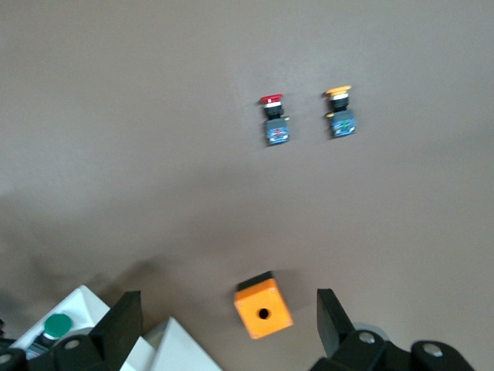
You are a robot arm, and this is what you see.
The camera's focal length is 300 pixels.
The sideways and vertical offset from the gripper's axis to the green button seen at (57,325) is 273 millimetres left and 178 millimetres down.
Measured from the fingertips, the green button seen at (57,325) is 419 millimetres away.
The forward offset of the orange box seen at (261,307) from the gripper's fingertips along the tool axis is 314 millimetres.
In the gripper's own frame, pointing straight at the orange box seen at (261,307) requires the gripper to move down.
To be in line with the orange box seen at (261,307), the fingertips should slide 34 millimetres right.
